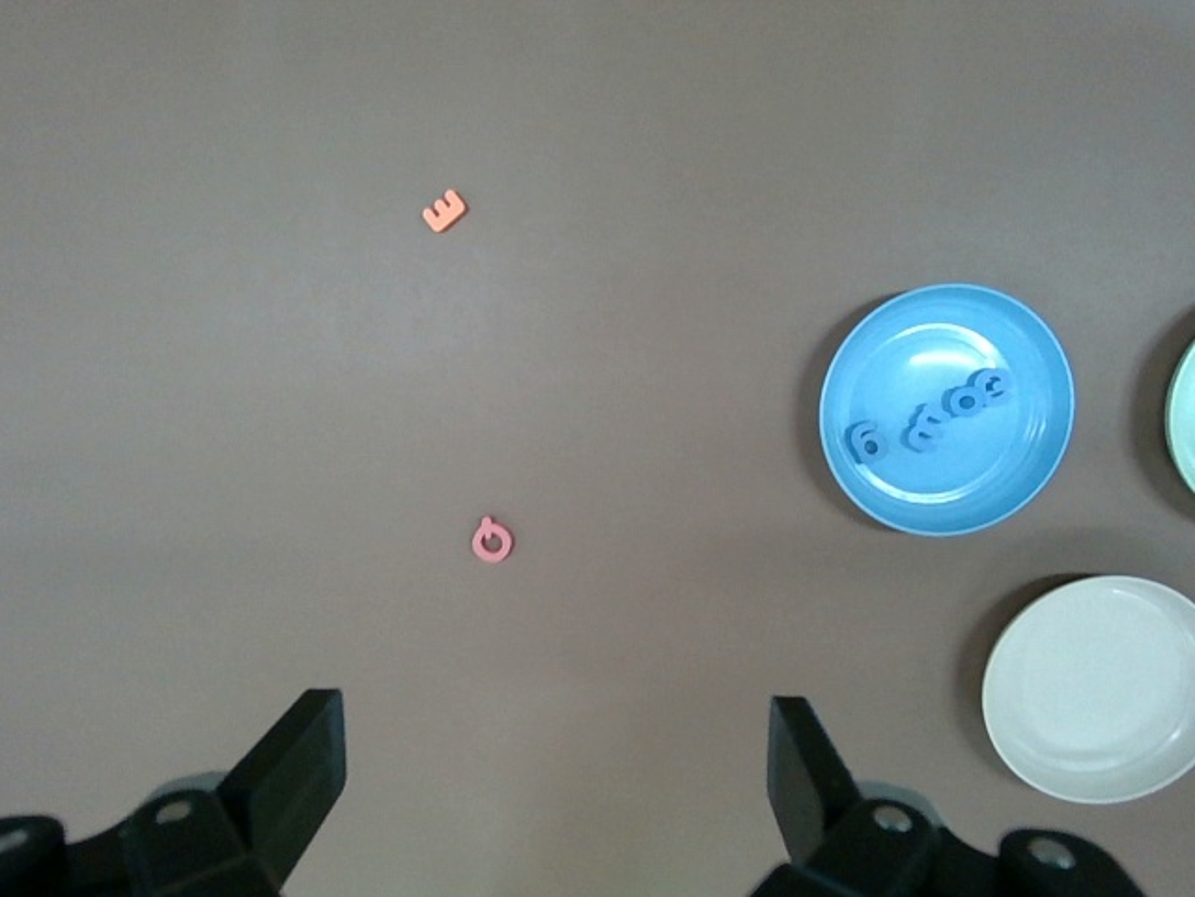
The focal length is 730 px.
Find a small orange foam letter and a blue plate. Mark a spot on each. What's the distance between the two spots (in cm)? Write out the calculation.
Small orange foam letter: at (445, 210), depth ≈ 58.7 cm
Blue plate: at (947, 393), depth ≈ 58.3 cm
Gap in the image plane ≈ 43.3 cm
Depth gap = 58.7 - 58.3 = 0.4 cm
Straight-line distance = sqrt(gap in the image plane^2 + depth gap^2) = sqrt(43.3^2 + 0.4^2) = 43.3 cm
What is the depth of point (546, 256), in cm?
59.1
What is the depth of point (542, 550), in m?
0.62
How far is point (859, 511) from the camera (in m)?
0.61
